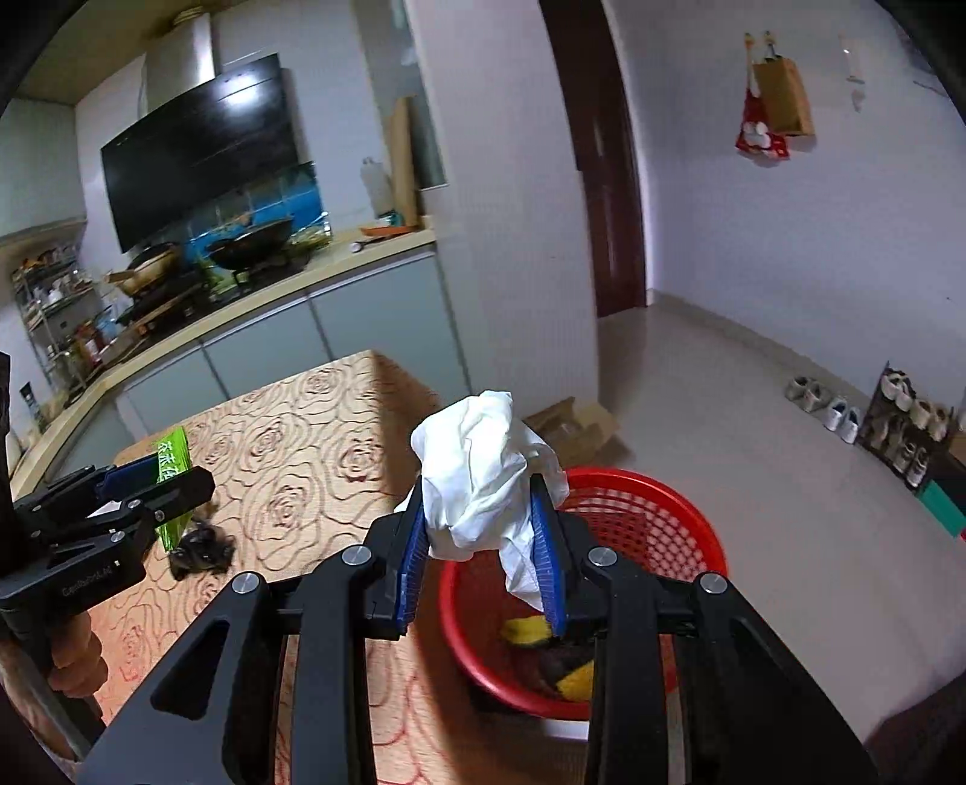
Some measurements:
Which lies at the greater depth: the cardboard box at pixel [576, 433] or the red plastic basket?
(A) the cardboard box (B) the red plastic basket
A
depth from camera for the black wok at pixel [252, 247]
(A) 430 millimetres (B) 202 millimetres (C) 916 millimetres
C
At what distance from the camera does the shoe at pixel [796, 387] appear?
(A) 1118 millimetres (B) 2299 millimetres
A
